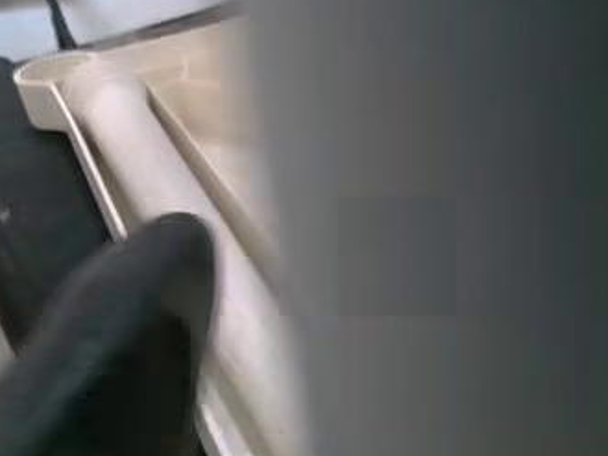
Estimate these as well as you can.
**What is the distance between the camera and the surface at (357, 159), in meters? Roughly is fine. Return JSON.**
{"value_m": 0.12}

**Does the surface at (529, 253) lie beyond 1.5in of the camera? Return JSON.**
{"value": true}

